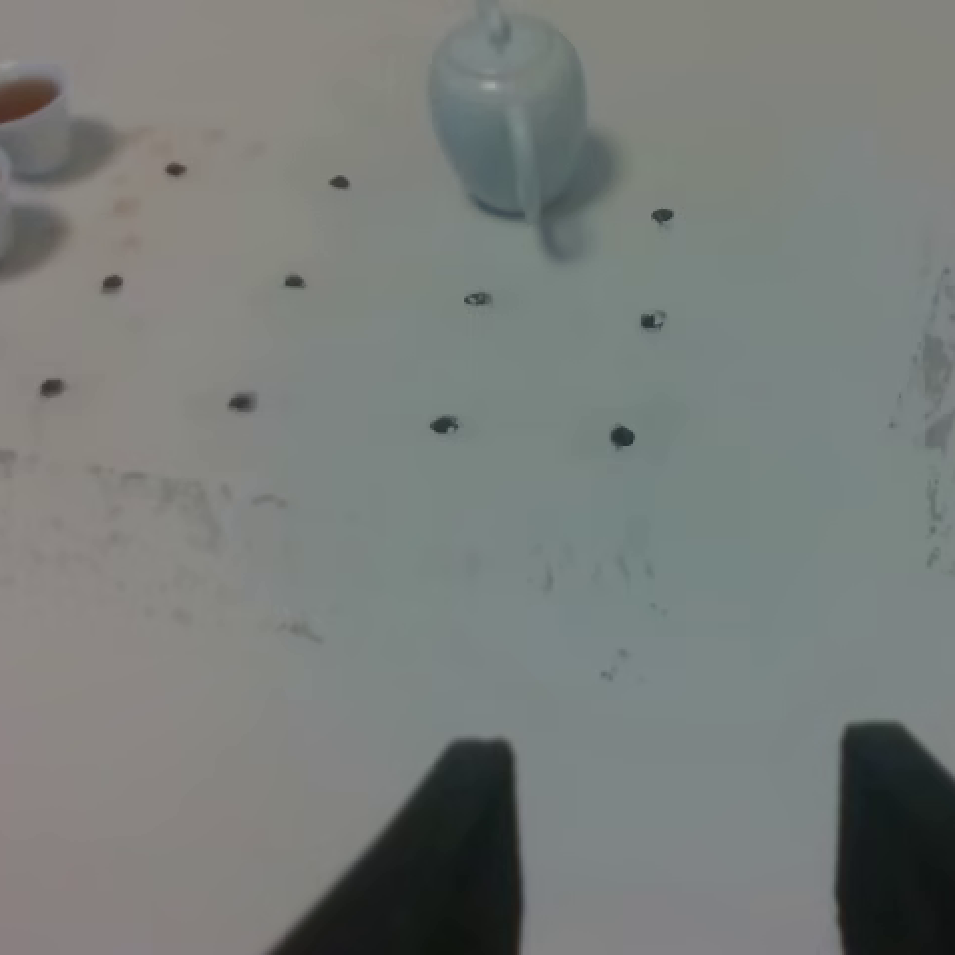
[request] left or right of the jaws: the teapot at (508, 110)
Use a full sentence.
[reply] Relative to my fingers, the teapot at (508, 110) is on my left.
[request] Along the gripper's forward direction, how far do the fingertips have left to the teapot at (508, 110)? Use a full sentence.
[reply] Measured along the approach axis, the fingertips are short of the teapot at (508, 110) by 43 cm.
